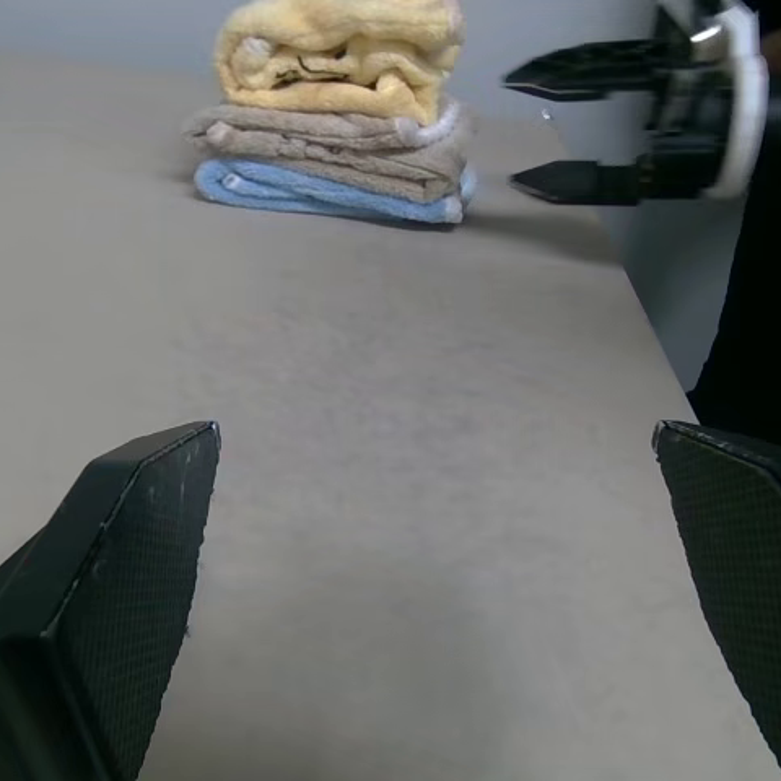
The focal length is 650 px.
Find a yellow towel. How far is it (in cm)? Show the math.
Pixel: (378, 57)
Edge pixels: (217, 62), (454, 62)
Span in pixels = 454 - 217 = 237 px
Real span: about 14.1 cm
Distance = focal length * real span / span in pixels = 650 * 14.1 / 237 = 38.7 cm
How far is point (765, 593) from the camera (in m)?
0.073
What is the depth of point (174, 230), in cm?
34.8
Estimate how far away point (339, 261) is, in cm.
34.0
